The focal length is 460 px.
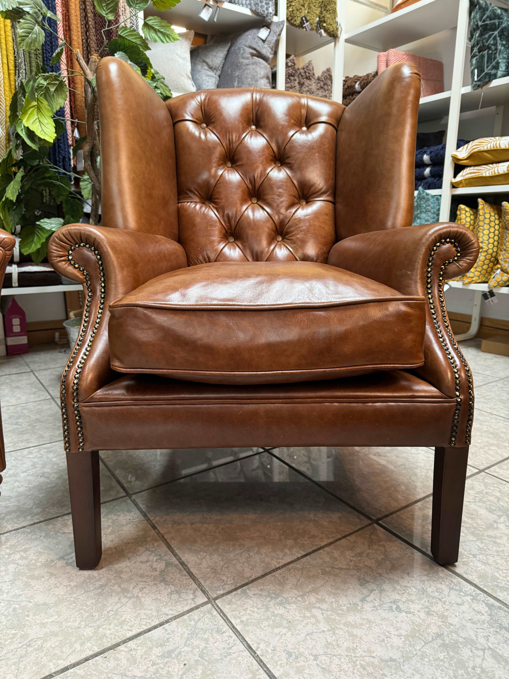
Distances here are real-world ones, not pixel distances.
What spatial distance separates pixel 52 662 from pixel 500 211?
7.52 feet

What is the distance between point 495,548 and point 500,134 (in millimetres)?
2250

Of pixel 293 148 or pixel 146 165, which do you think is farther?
pixel 293 148

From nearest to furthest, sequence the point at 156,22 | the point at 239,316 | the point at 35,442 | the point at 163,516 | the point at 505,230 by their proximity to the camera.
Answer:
1. the point at 239,316
2. the point at 163,516
3. the point at 35,442
4. the point at 156,22
5. the point at 505,230

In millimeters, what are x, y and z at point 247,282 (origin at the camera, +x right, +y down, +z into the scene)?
(-13, -99, 809)

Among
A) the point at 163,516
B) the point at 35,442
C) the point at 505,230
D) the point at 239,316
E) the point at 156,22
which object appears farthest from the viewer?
the point at 505,230

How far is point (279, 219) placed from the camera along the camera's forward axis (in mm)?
1394

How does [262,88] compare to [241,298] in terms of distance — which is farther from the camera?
[262,88]

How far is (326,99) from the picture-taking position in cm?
153

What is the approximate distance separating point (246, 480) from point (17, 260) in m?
1.50

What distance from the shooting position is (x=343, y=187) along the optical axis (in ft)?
4.28

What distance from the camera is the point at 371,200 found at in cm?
117

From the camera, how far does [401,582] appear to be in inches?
31.4

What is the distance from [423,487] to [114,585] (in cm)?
72

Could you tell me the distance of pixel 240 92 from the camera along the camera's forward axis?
1.38m

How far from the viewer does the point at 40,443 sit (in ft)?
4.44

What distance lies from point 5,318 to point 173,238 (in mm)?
1375

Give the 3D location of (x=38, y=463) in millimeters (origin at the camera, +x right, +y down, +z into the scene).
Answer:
(-574, 329, 1231)

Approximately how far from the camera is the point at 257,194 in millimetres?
1401

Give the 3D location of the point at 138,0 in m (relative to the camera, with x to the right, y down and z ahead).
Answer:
(-0.41, -1.19, 1.63)

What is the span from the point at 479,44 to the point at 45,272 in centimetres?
216

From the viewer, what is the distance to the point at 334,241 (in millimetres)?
1368

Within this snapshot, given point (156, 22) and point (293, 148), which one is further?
point (156, 22)
